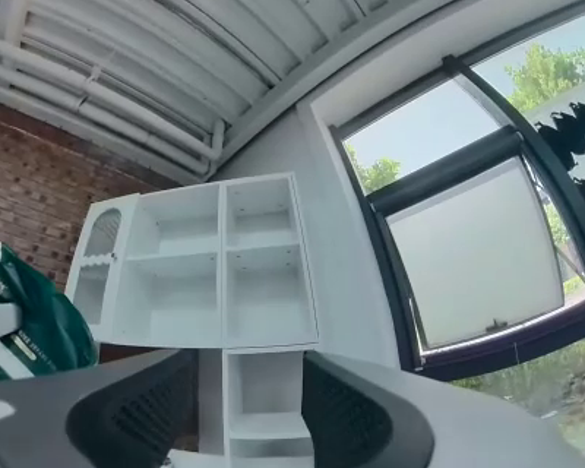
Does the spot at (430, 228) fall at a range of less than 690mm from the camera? No
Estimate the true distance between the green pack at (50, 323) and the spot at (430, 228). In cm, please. 138.5
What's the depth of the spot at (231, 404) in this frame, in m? 0.538
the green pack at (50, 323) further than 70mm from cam Yes
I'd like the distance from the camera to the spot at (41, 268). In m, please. 0.662
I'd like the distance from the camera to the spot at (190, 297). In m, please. 0.874
